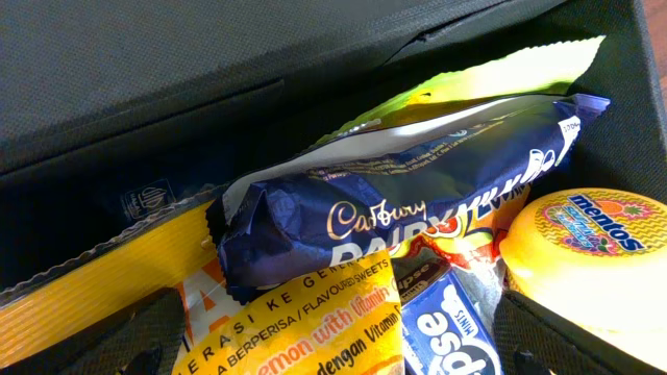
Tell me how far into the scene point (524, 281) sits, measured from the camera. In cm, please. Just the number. 11.8
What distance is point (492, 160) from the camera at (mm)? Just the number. 109
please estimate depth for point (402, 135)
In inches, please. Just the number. 4.5
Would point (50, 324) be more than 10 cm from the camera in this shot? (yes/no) No
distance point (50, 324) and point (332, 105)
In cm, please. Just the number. 13.0
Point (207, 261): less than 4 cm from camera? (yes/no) No
